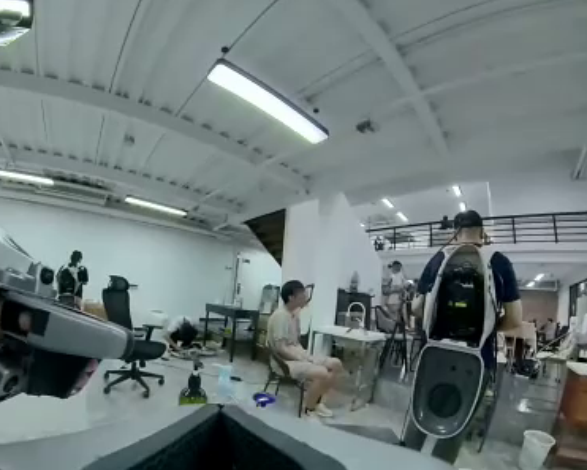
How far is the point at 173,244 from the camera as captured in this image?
5064mm

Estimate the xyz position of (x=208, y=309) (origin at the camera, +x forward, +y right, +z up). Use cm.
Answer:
(409.8, -155.3, -136.5)

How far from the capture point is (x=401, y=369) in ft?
9.53

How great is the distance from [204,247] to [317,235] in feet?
10.38

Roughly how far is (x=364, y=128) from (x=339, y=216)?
5.390 feet

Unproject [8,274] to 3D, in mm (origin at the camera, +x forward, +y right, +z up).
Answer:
(106, -226, -19)

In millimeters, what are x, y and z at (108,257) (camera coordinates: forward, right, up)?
(3993, -3772, -313)

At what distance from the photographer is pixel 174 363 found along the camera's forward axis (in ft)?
9.13

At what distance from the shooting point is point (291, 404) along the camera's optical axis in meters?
2.09

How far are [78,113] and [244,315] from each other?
3653 millimetres

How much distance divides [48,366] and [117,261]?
17.276 ft

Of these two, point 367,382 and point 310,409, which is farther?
point 367,382

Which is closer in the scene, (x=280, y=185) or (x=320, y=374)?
(x=320, y=374)

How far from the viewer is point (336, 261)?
3.33m

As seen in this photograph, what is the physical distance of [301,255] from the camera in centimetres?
376.3

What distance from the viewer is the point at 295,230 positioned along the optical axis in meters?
4.00

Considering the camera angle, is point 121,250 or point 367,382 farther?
point 121,250

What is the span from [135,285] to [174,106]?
3788mm

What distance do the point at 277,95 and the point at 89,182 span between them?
398.3cm

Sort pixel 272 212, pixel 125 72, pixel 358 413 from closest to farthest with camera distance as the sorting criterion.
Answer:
1. pixel 125 72
2. pixel 358 413
3. pixel 272 212

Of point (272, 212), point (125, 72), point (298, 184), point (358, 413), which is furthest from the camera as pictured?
point (272, 212)

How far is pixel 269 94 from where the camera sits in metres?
1.80

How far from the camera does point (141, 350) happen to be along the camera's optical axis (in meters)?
1.77
